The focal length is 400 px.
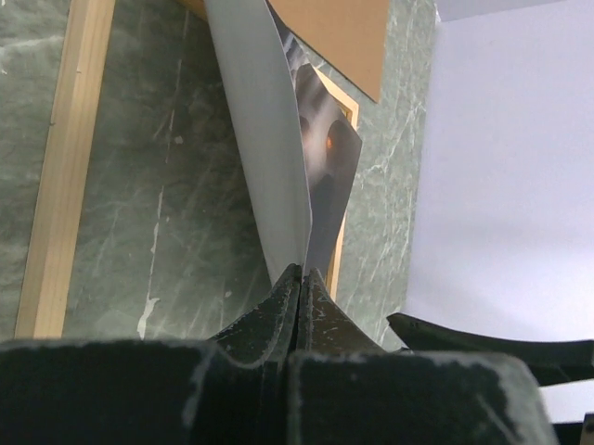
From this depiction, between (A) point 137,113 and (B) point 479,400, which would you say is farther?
(A) point 137,113

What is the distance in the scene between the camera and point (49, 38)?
0.234 meters

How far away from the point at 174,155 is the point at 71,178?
0.090 metres

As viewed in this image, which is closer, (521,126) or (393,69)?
(393,69)

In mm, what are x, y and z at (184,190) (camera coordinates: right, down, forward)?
(-87, -25, 319)

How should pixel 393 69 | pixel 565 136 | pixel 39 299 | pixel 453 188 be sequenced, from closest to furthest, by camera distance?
pixel 39 299 < pixel 393 69 < pixel 565 136 < pixel 453 188

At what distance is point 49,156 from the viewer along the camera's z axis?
0.233 m

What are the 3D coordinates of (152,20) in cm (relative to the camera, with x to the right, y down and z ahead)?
(-10.0, -14.1, 28.5)

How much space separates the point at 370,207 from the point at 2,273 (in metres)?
0.478

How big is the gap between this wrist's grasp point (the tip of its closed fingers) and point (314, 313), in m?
0.055

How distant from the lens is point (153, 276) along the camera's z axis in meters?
0.302

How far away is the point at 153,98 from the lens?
11.44 inches

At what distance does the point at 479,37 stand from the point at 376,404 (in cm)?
94.2

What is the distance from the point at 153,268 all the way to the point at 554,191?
698 millimetres

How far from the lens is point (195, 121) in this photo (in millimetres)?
323

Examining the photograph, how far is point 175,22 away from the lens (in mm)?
301

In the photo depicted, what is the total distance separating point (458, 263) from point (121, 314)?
2.178ft

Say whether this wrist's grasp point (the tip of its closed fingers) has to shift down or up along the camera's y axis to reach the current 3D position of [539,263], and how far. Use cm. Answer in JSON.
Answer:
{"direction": "down", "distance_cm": 5.6}

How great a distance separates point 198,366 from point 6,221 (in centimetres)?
24.0

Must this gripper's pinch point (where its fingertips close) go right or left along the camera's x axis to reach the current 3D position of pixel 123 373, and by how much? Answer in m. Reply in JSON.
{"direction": "left", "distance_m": 0.017}

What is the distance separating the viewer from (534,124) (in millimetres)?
725

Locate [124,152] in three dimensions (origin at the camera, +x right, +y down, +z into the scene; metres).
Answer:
(-0.115, -0.047, 0.276)

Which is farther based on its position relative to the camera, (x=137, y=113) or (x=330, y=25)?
(x=330, y=25)

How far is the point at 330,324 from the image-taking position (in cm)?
8.9

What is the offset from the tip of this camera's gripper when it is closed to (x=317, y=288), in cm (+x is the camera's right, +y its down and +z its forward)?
(0.3, 0.1, -3.5)

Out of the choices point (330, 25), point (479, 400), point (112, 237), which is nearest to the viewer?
point (479, 400)

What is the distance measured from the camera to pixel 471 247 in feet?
2.515
